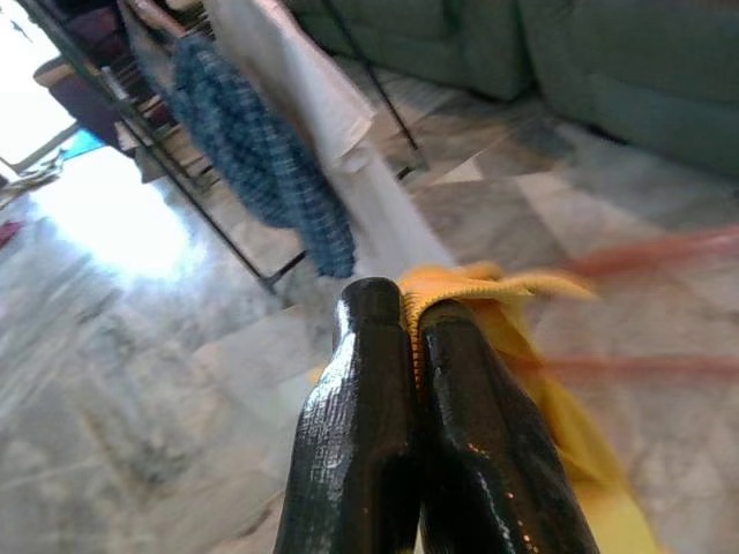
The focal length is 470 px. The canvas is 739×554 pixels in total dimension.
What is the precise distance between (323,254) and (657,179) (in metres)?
0.788

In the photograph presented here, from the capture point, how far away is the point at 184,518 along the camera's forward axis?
0.929m

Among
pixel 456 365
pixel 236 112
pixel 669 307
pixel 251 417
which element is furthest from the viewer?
pixel 251 417

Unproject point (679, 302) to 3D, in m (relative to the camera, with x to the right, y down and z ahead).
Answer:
(0.574, 0.049, 0.864)

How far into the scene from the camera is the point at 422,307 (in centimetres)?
8.6

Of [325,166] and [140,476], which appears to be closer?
[325,166]

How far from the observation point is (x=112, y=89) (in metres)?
1.054

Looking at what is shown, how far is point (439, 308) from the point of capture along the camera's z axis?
3.27 inches

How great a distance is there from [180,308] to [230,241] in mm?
340

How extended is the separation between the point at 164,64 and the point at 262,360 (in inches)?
27.82

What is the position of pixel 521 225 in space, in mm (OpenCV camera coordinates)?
(336, -115, 1054)

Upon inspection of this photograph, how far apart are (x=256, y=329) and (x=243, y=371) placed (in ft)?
0.375

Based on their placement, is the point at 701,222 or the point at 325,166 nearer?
the point at 325,166

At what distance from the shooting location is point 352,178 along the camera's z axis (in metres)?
0.591

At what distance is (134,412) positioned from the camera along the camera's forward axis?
115.9 centimetres

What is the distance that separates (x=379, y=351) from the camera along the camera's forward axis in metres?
0.068

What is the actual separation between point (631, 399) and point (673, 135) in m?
0.527

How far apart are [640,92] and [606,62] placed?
0.087m

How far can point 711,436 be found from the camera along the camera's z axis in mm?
752

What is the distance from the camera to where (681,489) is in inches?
28.17

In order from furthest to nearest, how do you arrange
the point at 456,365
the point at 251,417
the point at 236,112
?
1. the point at 251,417
2. the point at 236,112
3. the point at 456,365

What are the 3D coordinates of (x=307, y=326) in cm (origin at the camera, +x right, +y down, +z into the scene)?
(-15.6, 11.8, 111.5)
